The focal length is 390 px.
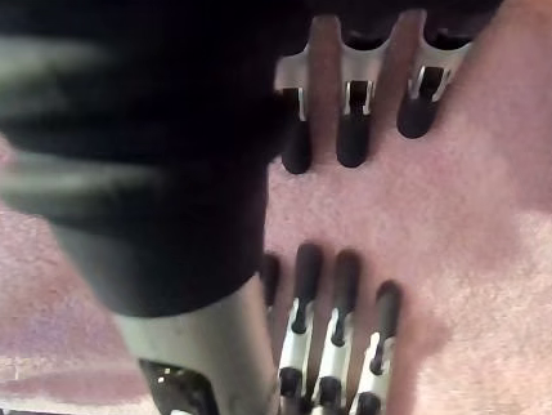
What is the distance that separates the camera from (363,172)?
0.157m

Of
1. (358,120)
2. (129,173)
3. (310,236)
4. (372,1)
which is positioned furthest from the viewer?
(310,236)

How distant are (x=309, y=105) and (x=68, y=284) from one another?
13.0cm

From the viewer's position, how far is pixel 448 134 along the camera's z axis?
0.482 feet

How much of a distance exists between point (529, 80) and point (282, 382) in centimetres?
15.4

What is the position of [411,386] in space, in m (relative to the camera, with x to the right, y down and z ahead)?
(0.069, 0.091, 0.191)

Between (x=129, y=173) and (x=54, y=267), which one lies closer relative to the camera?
(x=129, y=173)

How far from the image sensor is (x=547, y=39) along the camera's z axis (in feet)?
0.416

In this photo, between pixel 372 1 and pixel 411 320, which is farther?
pixel 411 320

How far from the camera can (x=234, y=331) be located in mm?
77

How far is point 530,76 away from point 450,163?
1.51 inches

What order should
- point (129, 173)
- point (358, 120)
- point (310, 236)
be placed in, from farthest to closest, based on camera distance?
point (310, 236) > point (358, 120) > point (129, 173)

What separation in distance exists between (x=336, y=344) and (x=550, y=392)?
0.341 feet

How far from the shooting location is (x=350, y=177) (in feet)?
0.520

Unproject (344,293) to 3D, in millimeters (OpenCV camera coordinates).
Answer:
(32, 39, 175)

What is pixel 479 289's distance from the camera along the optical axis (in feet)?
0.556

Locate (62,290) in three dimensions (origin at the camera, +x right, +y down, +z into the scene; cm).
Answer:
(-9.5, 3.7, 17.5)

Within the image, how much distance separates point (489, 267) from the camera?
16.5 centimetres

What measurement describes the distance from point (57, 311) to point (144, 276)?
0.469ft

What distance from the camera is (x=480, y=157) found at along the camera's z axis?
0.148m

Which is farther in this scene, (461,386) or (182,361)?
(461,386)

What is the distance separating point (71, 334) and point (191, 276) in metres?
0.150

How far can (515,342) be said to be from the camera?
17.0cm
